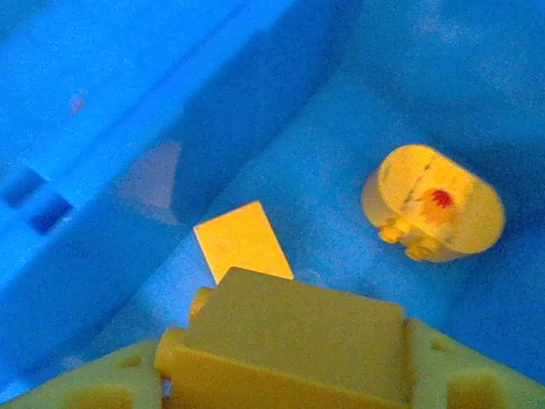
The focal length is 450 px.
(1) The yellow brick at pixel (x=289, y=357) is how far from the camera? No need to be exact. Reply in plain English.
Solution: 76 mm, roughly.
(2) Can you tell how far point (x=385, y=345) is from the camera? No need to be exact. Reply in plain English.
Solution: Roughly 83 mm.
(3) Tell me the distance from the viewpoint to point (x=19, y=286). No need to be exact. Reply in plain English.
Solution: Estimated at 120 mm.
(4) What's the camera's distance to point (x=166, y=0)? No need to be exact. Reply in plain English.
Solution: Somewhere near 266 mm.
(5) what's the real distance the yellow brick at pixel (x=289, y=357) to point (x=333, y=381)
No need to be exact. Reply in plain English.
Solution: Straight line: 8 mm.
(6) Is point (x=444, y=126) at less than 380 mm from the camera? (Y/N)
Solution: Y.
